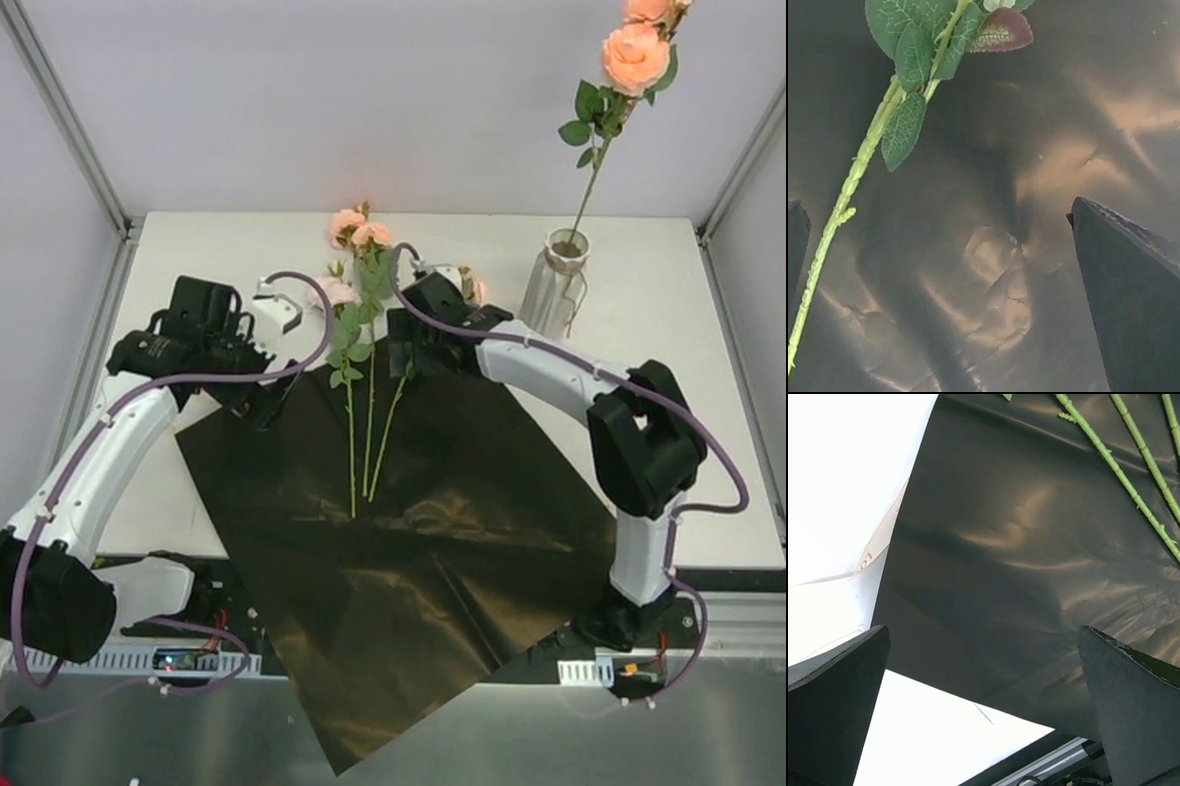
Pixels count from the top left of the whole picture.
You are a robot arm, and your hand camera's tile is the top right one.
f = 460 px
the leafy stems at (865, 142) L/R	left
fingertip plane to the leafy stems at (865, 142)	5.3 centimetres
